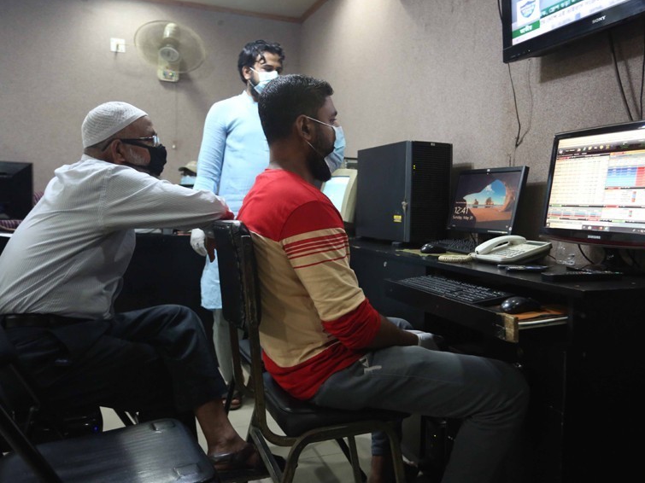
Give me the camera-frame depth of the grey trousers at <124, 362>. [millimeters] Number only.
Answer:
2296
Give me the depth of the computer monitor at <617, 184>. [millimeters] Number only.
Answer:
2305
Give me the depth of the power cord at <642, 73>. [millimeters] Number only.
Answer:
2436
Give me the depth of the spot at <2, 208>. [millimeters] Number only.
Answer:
3896
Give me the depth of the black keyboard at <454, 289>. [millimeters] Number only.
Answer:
2292
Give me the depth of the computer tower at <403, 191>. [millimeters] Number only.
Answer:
3069
